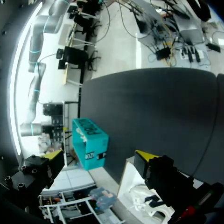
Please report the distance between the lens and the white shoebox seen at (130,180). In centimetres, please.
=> Around 40.6 cm.
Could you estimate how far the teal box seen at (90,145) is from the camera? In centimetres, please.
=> 57.7 cm, roughly.
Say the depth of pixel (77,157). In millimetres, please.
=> Its depth is about 3198 mm.
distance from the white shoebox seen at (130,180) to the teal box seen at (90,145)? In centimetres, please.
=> Best guess: 31.8 cm.
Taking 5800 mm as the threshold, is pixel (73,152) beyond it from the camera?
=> No
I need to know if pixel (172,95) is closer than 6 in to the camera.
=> No
